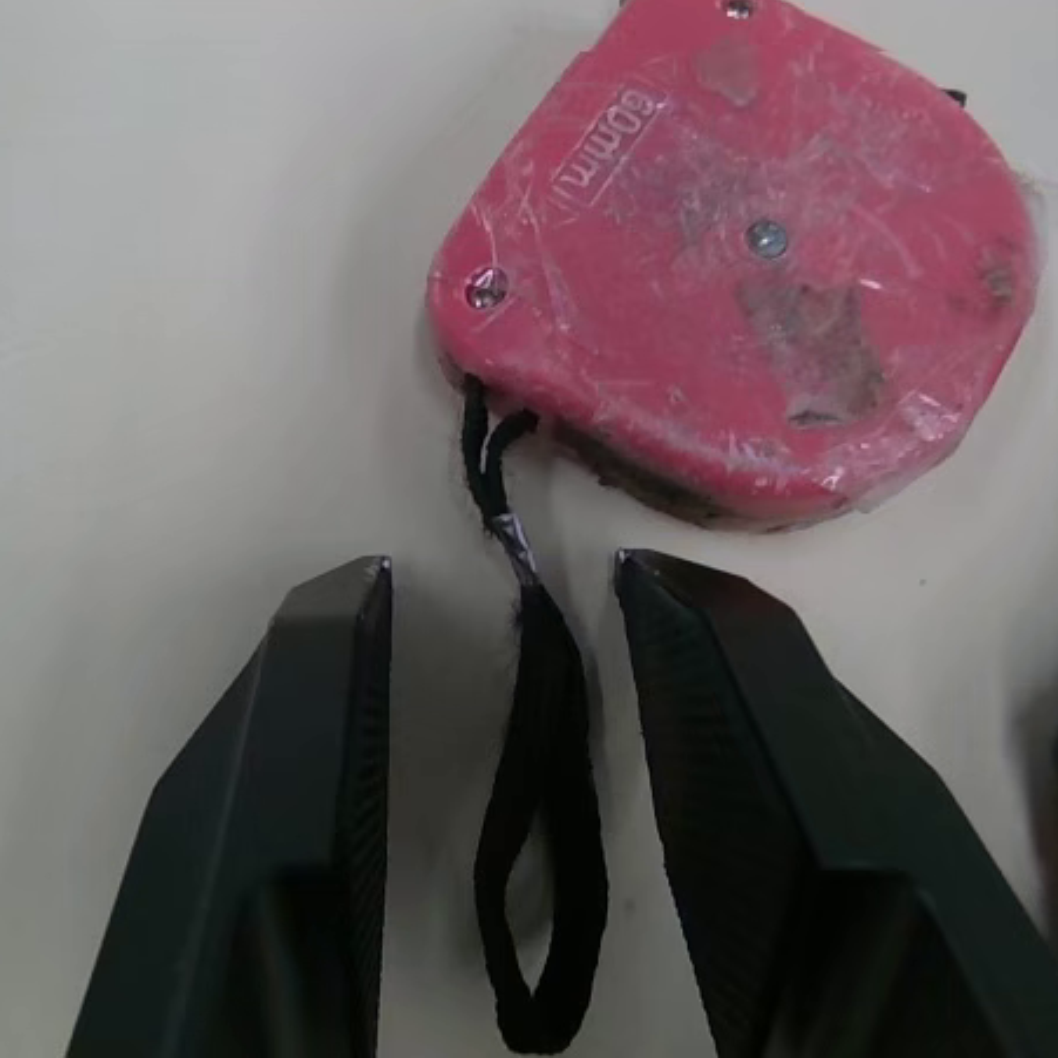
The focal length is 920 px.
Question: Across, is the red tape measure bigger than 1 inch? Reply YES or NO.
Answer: YES

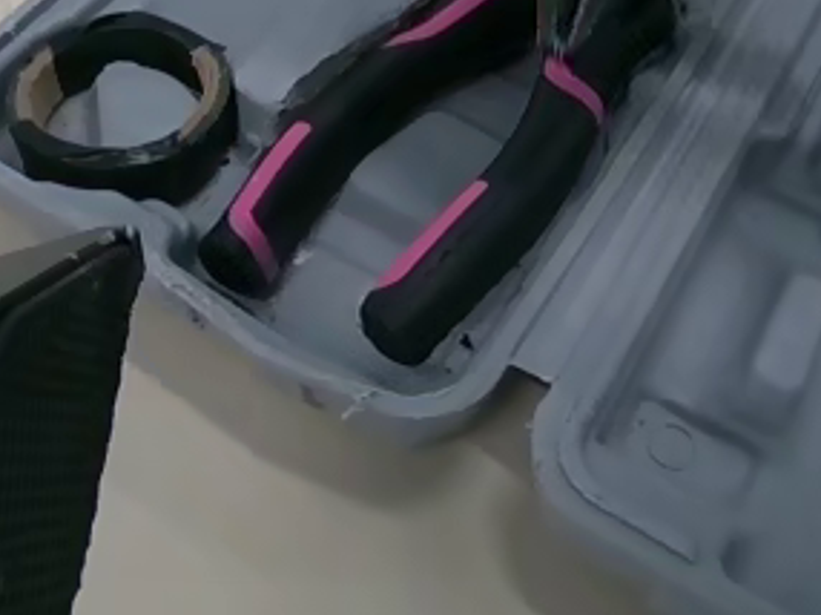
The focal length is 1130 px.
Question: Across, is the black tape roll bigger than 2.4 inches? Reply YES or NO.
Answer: NO

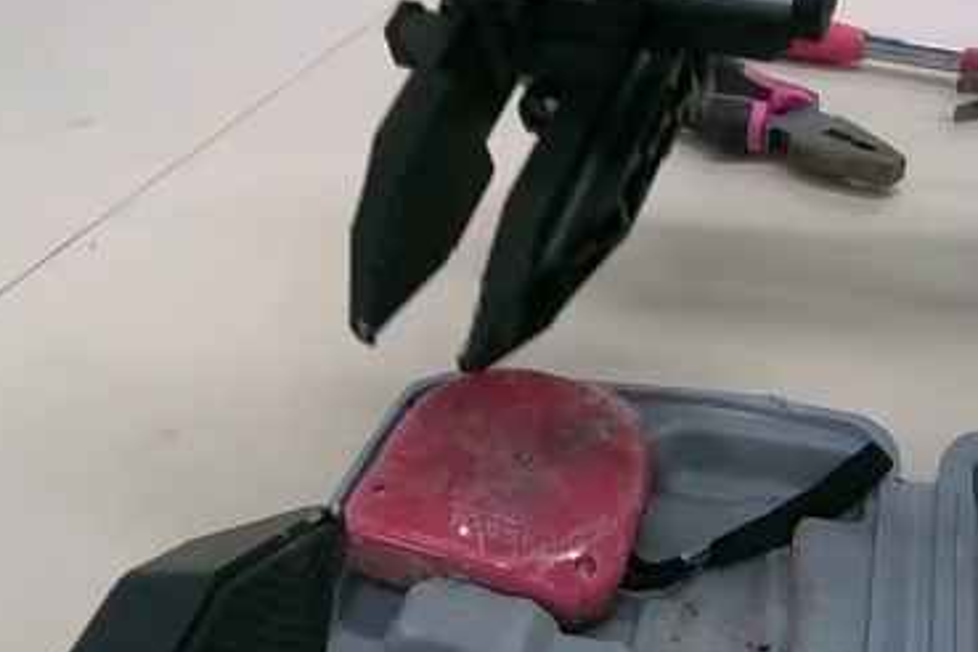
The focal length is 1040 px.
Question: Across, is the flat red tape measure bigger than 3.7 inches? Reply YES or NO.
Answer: NO

